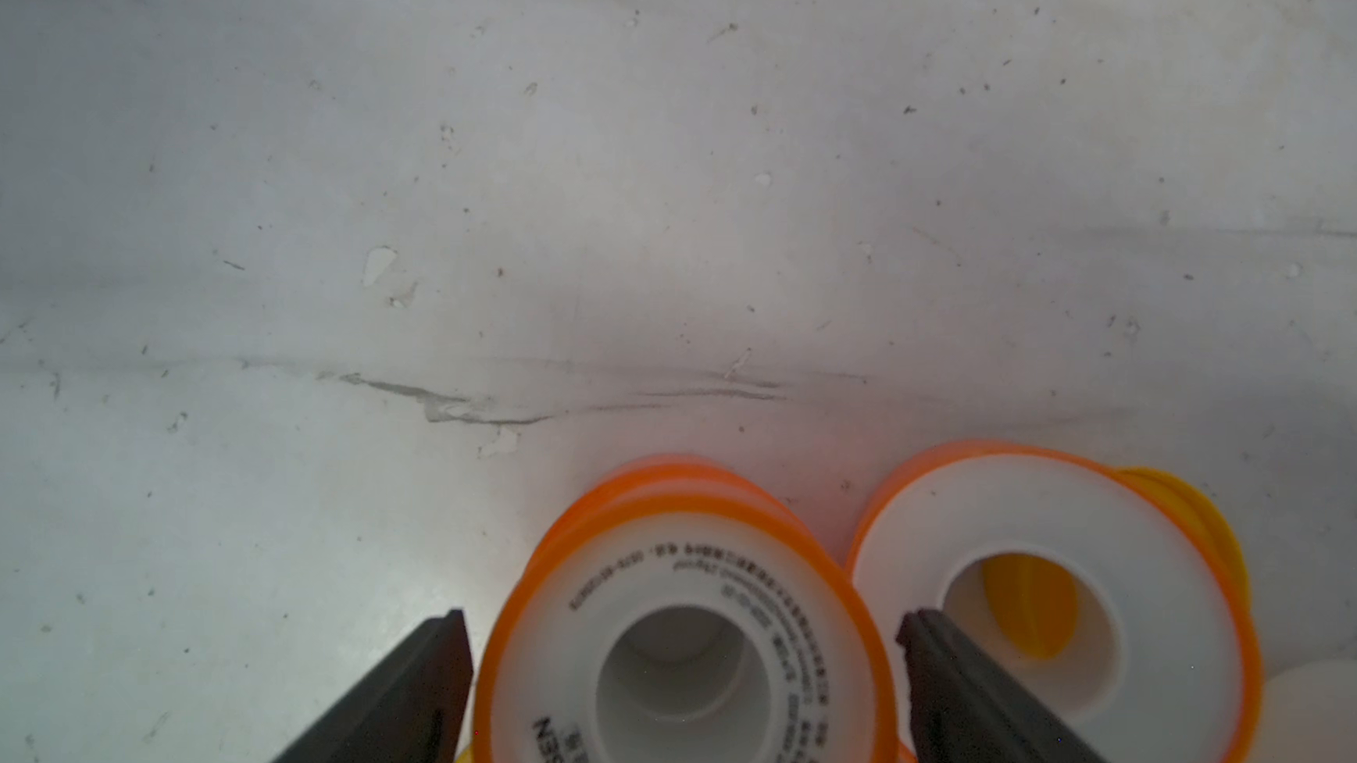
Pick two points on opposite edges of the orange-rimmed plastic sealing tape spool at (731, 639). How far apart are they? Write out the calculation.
True size ≈ 6.8 cm
Endpoints: (489, 639), (881, 639)
Size in the image = 881 - 489 = 392 px
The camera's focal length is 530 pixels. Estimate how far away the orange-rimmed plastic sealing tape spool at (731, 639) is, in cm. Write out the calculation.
Distance from the camera = focal length · true size / size in the image = 530 · 6.8 / 392 = 9.2 cm
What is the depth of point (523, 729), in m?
0.089
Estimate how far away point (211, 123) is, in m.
0.142
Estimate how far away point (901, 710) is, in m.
0.111
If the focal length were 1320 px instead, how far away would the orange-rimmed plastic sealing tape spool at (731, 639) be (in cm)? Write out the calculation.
Distance from the camera = focal length · true size / size in the image = 1320 · 6.8 / 392 = 22.9 cm
